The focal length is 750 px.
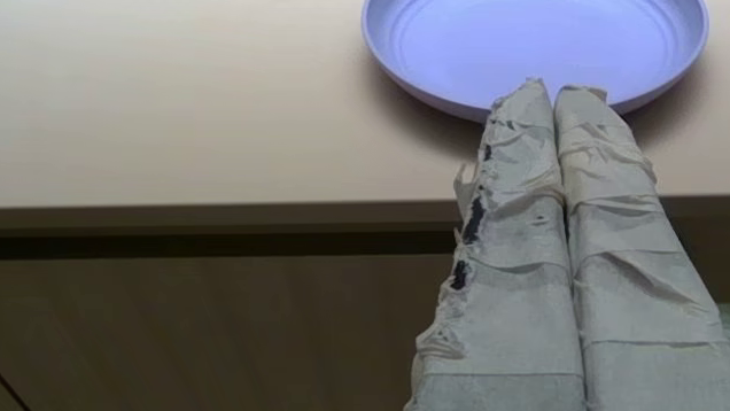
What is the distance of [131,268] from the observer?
0.409 metres

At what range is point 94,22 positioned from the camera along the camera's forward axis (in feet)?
1.666

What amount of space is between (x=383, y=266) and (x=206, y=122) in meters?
0.127

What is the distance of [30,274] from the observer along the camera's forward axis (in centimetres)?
42.2

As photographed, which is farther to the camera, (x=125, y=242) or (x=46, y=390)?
(x=46, y=390)

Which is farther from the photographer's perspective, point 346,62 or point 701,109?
point 346,62

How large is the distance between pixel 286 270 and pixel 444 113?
4.59 inches

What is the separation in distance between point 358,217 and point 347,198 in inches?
0.43

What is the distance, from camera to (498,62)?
1.372 feet

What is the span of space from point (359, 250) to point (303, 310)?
0.190 ft

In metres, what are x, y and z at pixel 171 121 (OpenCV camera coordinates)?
(-0.103, -0.047, 0.427)

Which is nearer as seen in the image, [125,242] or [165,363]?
[125,242]

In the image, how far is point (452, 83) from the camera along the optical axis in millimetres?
407

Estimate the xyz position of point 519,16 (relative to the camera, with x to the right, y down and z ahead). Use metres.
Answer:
(0.096, -0.117, 0.450)

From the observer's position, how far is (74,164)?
0.412 meters

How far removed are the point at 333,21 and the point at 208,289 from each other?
18.4 cm

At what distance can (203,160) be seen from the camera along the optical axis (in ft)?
1.315

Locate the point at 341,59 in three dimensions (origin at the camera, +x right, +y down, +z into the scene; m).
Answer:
(-0.013, -0.087, 0.448)

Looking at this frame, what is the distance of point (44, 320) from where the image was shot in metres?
0.451

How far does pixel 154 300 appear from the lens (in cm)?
42.5
